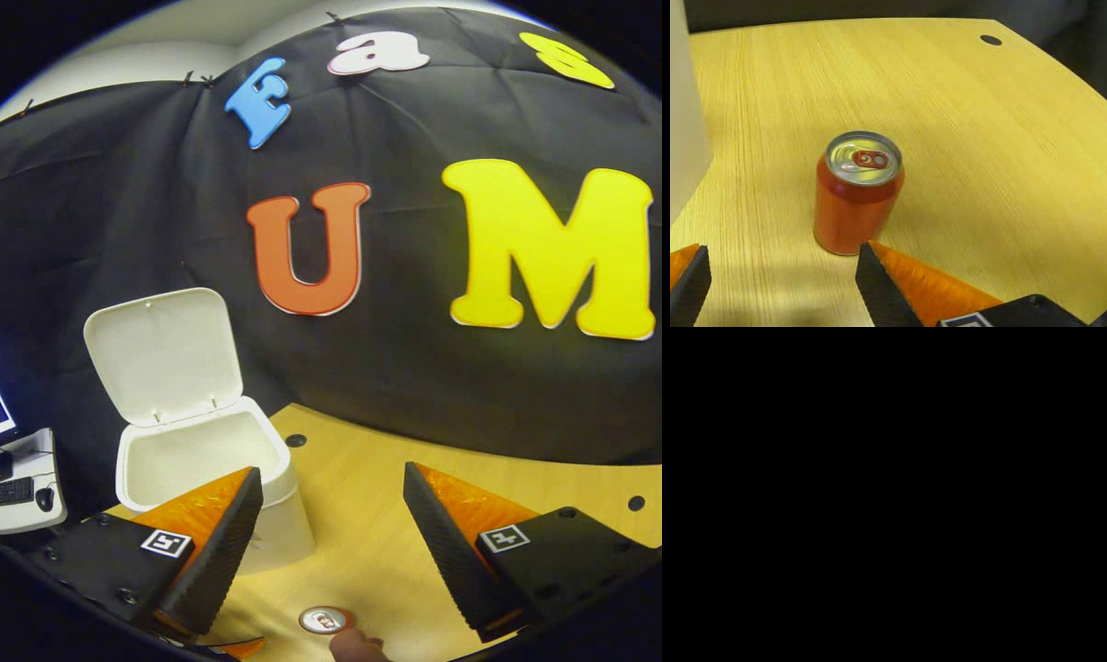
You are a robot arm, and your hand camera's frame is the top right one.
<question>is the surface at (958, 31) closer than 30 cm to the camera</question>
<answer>no</answer>
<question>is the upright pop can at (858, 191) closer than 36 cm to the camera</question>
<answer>yes</answer>
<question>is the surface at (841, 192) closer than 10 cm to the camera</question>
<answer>no</answer>
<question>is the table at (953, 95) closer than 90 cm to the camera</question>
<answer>yes</answer>
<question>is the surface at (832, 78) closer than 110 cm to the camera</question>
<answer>yes</answer>
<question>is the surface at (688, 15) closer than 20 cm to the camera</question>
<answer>no</answer>
